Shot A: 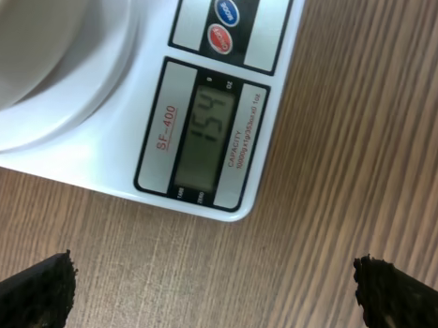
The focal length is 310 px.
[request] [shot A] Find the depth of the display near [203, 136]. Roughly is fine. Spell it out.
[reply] Fifteen centimetres
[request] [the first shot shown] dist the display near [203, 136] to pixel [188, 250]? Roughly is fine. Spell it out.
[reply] Seven centimetres
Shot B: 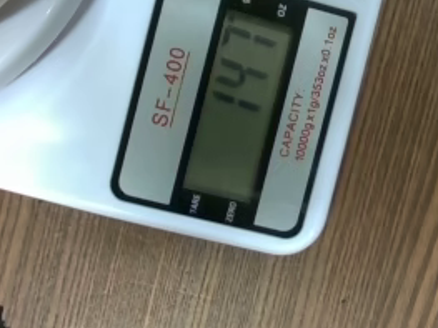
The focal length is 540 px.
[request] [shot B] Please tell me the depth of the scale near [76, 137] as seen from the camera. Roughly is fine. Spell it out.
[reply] Fifteen centimetres
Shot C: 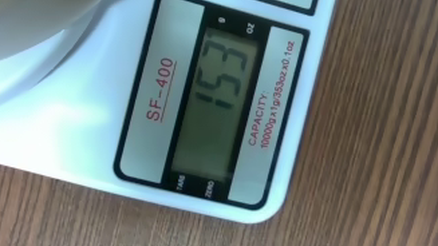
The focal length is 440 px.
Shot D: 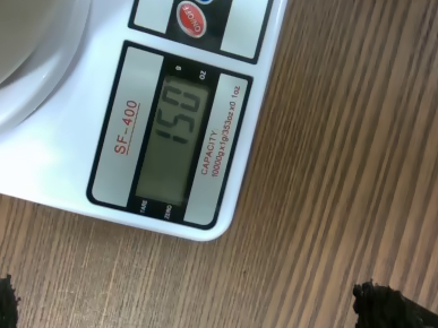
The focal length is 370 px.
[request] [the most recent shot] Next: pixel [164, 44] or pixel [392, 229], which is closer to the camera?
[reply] Pixel [164, 44]
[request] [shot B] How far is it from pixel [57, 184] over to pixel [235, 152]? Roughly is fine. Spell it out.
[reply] Five centimetres
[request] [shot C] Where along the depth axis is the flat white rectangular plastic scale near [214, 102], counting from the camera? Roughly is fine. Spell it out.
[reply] Fifteen centimetres
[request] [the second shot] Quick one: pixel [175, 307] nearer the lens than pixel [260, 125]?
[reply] No
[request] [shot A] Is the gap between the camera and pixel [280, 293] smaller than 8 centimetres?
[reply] No
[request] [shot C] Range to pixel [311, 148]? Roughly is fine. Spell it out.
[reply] Seventeen centimetres
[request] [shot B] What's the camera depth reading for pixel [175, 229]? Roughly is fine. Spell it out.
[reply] Sixteen centimetres
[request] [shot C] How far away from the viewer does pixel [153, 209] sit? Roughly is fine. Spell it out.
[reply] Seventeen centimetres
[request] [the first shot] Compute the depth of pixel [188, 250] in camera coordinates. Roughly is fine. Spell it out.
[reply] Eighteen centimetres
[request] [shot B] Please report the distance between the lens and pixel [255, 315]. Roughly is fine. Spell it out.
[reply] Seventeen centimetres
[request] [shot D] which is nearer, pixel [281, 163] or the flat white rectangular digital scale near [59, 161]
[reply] The flat white rectangular digital scale near [59, 161]
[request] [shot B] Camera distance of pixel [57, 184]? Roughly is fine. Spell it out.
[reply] Sixteen centimetres
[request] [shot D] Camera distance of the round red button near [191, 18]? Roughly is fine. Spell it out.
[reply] Fifteen centimetres
